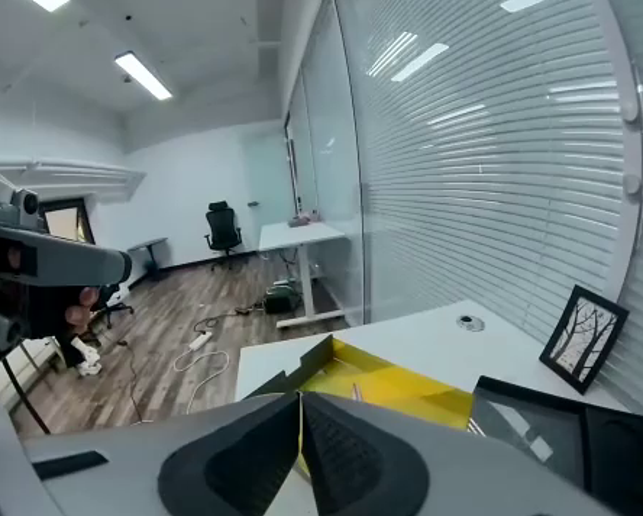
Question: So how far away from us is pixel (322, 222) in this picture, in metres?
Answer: About 2.214 m

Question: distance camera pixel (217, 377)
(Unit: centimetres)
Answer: About 127.8 cm

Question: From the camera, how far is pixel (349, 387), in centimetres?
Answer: About 30.4 cm

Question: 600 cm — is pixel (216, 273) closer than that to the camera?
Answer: Yep

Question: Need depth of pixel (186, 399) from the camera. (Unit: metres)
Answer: About 1.070 m

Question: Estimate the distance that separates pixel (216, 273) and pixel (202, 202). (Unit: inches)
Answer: About 54.7 in

